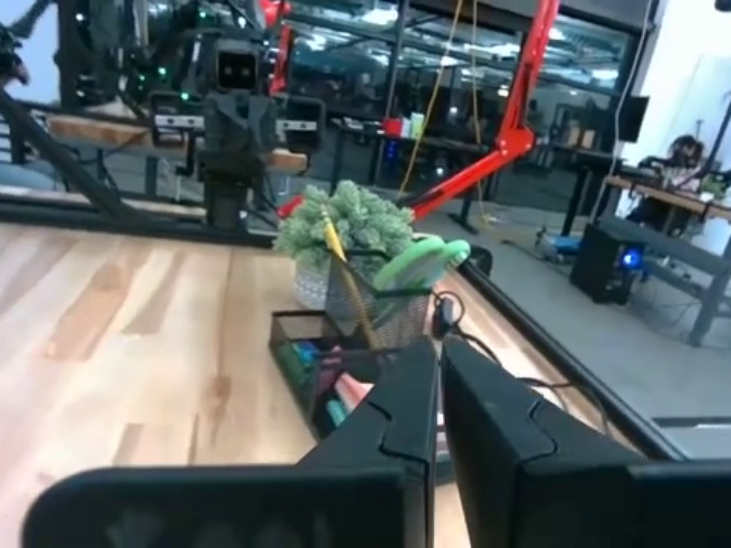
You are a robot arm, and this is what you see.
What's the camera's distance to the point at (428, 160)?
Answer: The camera is 171 inches from the point at (428, 160).
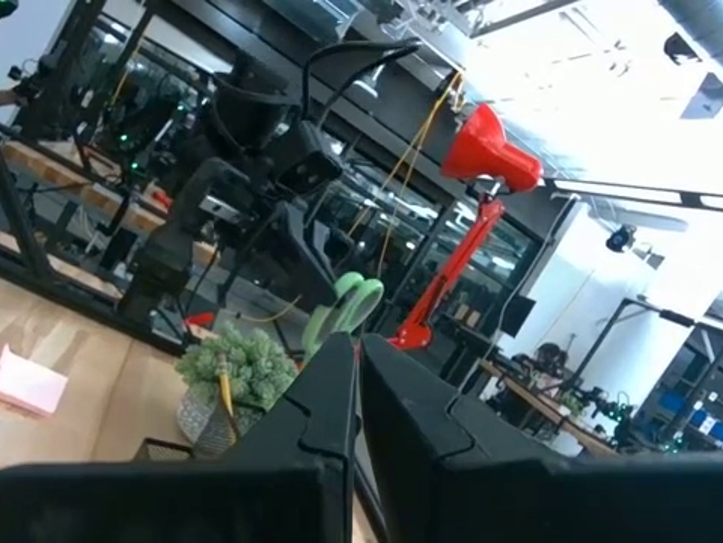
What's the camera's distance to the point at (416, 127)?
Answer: The camera is 182 inches from the point at (416, 127).
